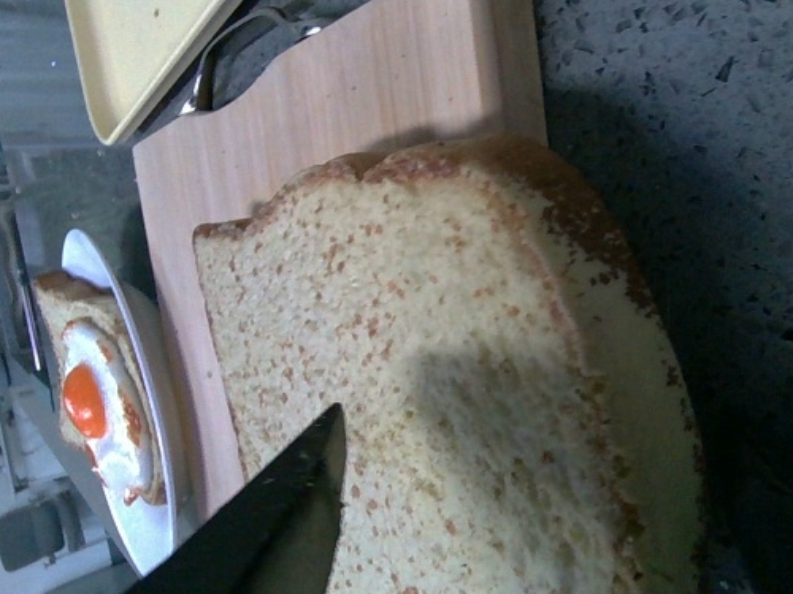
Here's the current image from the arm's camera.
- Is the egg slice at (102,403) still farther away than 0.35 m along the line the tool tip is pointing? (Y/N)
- N
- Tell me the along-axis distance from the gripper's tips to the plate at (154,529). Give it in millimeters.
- around 150 mm
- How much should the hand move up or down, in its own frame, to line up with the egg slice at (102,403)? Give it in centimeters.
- down by 15.5 cm
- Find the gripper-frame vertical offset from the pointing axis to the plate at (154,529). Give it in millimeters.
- down by 218 mm
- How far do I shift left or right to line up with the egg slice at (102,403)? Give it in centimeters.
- left by 20.3 cm
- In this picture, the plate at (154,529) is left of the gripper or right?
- left
